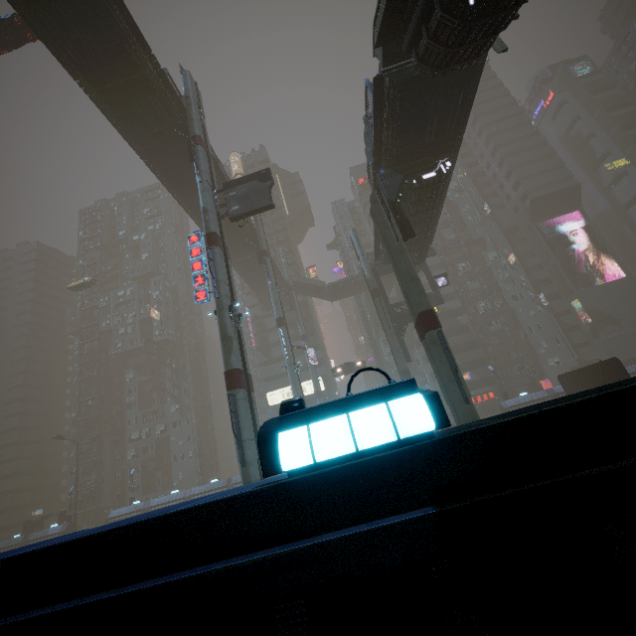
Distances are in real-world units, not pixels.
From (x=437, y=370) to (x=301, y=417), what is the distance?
15.2 m

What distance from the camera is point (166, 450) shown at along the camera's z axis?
6219cm

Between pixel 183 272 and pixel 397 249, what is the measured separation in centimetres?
7321

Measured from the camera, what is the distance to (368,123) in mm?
20938

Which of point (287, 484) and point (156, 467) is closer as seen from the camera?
point (287, 484)

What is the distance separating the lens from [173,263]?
73.4 m

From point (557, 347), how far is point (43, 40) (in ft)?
226

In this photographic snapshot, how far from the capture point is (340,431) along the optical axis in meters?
2.17

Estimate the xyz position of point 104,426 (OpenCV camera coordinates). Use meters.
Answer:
(-42.56, 21.73, 63.50)

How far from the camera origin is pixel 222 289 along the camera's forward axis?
1842 cm

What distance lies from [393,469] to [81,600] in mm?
2168

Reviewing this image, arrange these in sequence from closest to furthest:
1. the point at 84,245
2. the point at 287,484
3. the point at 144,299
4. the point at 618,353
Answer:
1. the point at 287,484
2. the point at 618,353
3. the point at 144,299
4. the point at 84,245

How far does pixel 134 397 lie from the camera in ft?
208

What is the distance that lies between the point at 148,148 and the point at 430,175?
2356 cm

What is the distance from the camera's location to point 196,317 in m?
74.6

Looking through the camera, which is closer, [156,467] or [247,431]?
[247,431]

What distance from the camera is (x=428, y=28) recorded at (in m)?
11.9

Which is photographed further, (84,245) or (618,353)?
(84,245)

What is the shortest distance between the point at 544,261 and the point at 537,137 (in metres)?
24.8

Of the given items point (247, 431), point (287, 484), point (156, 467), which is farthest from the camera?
point (156, 467)

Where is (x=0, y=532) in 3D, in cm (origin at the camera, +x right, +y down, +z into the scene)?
(-5903, 3982, 5912)

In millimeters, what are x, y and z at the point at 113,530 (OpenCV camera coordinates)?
(-1436, 1492, 2236)

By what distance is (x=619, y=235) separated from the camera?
73062 mm
